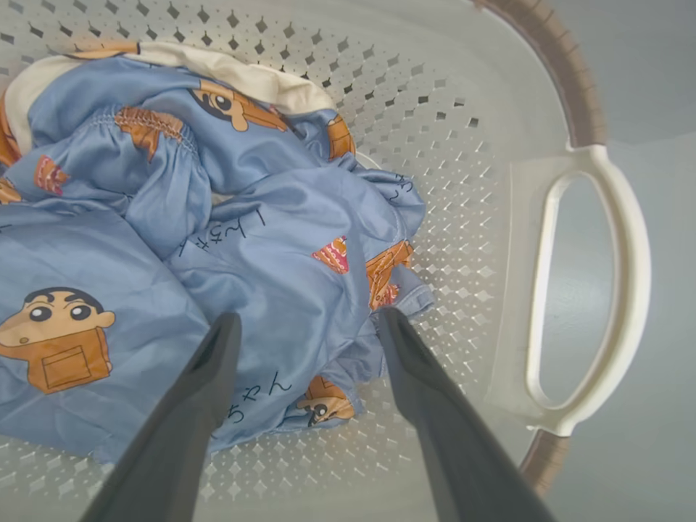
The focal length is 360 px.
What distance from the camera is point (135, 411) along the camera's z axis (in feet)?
0.458

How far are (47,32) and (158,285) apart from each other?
118 millimetres

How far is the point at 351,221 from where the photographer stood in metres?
0.184

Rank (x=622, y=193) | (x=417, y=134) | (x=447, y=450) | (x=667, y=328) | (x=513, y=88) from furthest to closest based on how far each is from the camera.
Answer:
(x=667, y=328), (x=417, y=134), (x=513, y=88), (x=622, y=193), (x=447, y=450)

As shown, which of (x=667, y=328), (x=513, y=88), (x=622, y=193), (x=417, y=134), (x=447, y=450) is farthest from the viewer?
(x=667, y=328)

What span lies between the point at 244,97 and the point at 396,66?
7.5 cm

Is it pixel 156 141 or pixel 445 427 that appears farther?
pixel 156 141

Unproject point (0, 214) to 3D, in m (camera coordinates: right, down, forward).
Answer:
(-0.151, -0.021, 0.135)

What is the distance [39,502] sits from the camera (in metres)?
0.128

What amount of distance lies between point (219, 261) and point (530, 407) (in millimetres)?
153

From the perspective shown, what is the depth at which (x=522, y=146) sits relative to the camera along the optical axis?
0.554ft

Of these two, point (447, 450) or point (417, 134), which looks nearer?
point (447, 450)

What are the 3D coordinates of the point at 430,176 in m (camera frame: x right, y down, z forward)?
(0.047, -0.049, 0.217)

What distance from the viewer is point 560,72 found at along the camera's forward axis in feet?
0.481

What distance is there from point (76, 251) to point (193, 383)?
4.40 inches

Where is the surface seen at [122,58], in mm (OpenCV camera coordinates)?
(-103, -93, 152)

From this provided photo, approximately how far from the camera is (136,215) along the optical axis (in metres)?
0.156

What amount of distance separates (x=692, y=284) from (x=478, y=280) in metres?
0.344

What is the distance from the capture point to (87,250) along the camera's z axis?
143 mm

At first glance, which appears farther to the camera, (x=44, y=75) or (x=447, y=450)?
(x=44, y=75)

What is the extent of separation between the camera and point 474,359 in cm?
18.9

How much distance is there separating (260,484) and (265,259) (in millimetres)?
114

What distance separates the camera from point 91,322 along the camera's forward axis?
0.143m
